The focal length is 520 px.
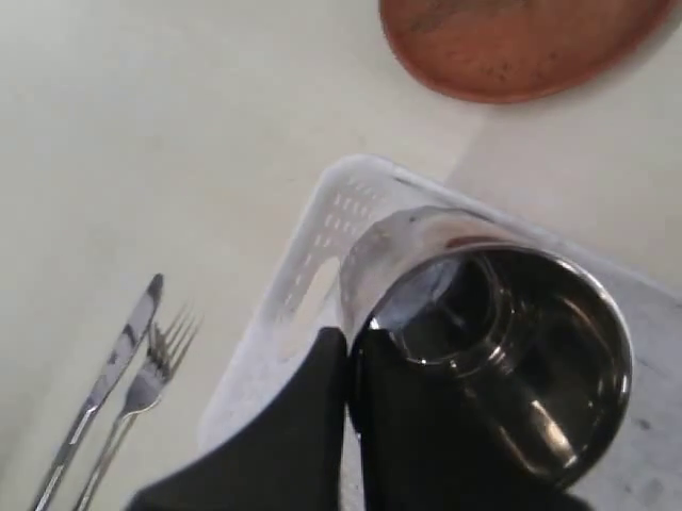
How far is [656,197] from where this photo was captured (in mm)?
231

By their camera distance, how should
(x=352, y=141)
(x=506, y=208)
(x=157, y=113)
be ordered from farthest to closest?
(x=157, y=113) > (x=352, y=141) > (x=506, y=208)

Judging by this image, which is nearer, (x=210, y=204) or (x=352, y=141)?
(x=352, y=141)

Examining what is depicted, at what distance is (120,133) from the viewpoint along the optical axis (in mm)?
393

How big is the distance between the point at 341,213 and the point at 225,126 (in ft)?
0.354

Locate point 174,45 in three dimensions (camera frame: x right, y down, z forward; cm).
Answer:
(-11.8, -13.5, 37.8)

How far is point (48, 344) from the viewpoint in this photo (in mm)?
402

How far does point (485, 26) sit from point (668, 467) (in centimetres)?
22.0

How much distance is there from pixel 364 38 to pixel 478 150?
9.8 cm

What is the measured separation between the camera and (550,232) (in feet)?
0.816

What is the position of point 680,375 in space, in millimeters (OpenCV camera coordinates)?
(142, 59, 220)

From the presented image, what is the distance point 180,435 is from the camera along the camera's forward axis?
335mm

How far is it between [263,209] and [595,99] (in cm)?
19.0

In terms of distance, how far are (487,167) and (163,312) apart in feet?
0.750

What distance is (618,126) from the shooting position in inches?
9.45

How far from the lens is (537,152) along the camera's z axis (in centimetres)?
25.5

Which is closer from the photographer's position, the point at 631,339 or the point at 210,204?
the point at 631,339

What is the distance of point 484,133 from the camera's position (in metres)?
0.268

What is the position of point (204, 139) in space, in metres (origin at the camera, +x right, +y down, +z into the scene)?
(-0.092, -0.064, 0.355)

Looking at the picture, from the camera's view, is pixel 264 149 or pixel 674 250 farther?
pixel 264 149

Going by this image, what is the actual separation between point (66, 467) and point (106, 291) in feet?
0.418

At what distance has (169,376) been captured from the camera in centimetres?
34.4

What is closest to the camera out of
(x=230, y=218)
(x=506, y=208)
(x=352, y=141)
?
(x=506, y=208)
